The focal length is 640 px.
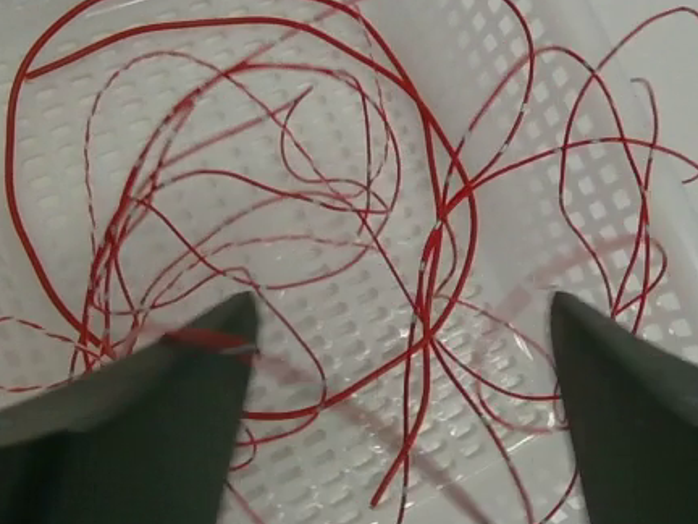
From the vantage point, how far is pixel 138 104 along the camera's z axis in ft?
0.933

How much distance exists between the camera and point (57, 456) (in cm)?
7.0

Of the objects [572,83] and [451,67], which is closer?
[572,83]

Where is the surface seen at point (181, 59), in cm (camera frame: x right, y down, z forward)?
(-7.8, -9.3, 29.0)

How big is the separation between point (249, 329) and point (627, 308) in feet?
0.534

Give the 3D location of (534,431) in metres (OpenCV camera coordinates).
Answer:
(0.083, 0.077, 0.281)

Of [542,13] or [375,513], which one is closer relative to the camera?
[542,13]

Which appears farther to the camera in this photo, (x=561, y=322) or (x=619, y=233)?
(x=619, y=233)

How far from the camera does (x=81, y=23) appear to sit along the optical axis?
28.5 centimetres

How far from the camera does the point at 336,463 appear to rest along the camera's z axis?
0.883ft

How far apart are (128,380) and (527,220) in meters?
0.221

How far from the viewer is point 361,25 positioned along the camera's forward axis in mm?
303

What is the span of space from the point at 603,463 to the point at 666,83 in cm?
28.4

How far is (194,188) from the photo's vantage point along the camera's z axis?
0.925 feet

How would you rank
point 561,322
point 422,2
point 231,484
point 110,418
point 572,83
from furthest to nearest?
point 422,2 > point 231,484 > point 572,83 > point 561,322 > point 110,418

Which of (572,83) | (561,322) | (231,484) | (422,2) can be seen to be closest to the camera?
(561,322)

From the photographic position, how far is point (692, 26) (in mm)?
333

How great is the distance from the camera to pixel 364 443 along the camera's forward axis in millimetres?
272

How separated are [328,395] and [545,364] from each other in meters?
0.101

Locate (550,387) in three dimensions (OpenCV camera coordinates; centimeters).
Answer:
(9.1, 5.8, 28.4)

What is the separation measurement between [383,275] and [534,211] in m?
0.074

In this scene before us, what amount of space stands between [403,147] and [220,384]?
7.72 inches

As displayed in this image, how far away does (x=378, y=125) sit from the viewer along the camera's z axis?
29.7 cm
